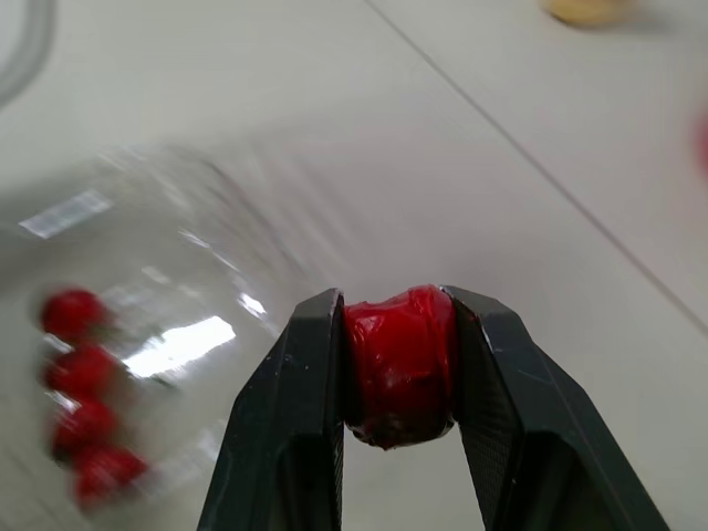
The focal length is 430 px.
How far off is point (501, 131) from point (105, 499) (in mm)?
339

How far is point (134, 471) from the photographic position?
0.691 ft

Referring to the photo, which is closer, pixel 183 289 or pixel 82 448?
pixel 82 448

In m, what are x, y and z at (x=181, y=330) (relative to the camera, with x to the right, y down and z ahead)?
(-0.101, 0.037, 0.254)

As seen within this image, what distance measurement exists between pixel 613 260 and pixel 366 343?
0.243 metres

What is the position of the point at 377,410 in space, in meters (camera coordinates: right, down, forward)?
(0.004, 0.026, 0.078)

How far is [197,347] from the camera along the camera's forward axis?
248 millimetres

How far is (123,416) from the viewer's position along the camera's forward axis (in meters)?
0.227

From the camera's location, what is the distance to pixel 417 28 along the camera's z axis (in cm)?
40.7

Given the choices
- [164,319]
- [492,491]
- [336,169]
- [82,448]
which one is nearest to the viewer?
[492,491]

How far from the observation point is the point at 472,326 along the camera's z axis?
76 millimetres

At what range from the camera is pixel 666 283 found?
0.832ft

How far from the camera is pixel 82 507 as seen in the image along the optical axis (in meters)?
0.203

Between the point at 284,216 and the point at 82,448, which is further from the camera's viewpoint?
the point at 284,216

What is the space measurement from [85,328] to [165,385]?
58mm

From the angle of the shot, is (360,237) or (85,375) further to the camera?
(360,237)

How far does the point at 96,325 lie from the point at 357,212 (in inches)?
6.83

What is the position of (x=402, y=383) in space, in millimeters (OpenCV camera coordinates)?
(9, 21, 77)

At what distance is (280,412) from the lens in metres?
0.061

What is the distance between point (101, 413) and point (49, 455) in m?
0.033

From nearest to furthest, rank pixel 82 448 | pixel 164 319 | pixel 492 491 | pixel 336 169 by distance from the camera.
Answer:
pixel 492 491, pixel 82 448, pixel 164 319, pixel 336 169

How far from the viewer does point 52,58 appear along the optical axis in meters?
0.412

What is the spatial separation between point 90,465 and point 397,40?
15.66 inches
